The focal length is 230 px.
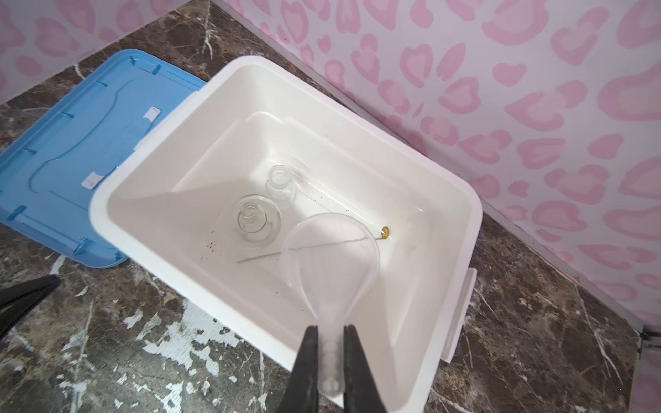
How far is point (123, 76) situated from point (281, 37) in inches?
12.66

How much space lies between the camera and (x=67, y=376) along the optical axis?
0.952 ft

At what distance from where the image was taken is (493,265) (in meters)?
0.422

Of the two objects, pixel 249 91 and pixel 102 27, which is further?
pixel 102 27

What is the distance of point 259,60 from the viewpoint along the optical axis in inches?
10.59

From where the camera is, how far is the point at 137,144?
39.3 cm

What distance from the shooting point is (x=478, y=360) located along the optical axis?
366mm

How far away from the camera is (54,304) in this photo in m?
0.311

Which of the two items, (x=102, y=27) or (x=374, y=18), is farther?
(x=102, y=27)

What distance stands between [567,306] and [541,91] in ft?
1.186

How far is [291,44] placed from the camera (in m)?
0.523

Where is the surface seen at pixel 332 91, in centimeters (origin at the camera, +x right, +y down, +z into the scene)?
(0.9, -24.0, 51.3)

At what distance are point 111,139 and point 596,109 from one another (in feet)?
2.328

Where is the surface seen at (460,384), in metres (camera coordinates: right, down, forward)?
(0.201, 0.253, 0.351)

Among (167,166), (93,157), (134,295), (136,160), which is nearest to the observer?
(136,160)

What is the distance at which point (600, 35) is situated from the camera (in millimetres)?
249

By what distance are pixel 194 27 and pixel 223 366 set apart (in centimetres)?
61.6

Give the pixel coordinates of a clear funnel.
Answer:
(330, 257)
